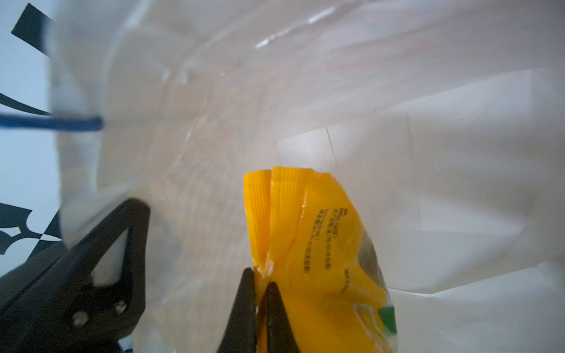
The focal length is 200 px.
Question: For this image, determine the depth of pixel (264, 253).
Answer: Approx. 9.6 centimetres

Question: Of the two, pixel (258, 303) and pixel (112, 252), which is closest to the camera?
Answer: Pixel (258, 303)

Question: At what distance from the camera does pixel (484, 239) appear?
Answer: Approx. 18.5 centimetres

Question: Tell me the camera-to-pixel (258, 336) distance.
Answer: Approx. 6.4 centimetres

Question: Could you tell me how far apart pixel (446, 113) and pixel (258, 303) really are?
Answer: Approx. 22.3 centimetres

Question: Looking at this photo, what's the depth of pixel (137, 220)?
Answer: Approx. 12.4 centimetres

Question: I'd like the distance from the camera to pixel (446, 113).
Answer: Approx. 18.2 centimetres

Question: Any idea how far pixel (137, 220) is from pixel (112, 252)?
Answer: Approx. 2.2 centimetres

